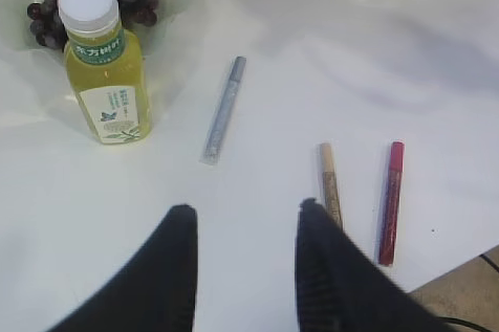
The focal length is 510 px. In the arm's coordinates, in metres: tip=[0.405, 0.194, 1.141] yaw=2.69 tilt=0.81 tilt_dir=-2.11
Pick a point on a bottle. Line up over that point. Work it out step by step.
Bottle: at (104, 56)
Where the gripper would land: (201, 320)
Error right in the picture: about -0.085 m
Error up in the picture: about 0.178 m
Picture right, in the arm's axes = (cos(yaw), sin(yaw)) = (cos(2.69), sin(2.69)) = (-0.900, 0.436)
Picture up, in the arm's axes = (-sin(yaw), cos(yaw)) = (-0.436, -0.900)
Move = error right * picture right + error up * picture up = -0.085 * (-0.900, 0.436) + 0.178 * (-0.436, -0.900) = (-0.001, -0.197) m
Goal = tip + move = (0.405, 0.194) + (-0.001, -0.197) = (0.404, -0.003) m
Distance to move = sqrt((-0.001)^2 + (-0.197)^2) = 0.197 m
Lined up to begin with (within 0.02 m)? 0.197 >= 0.02, so no
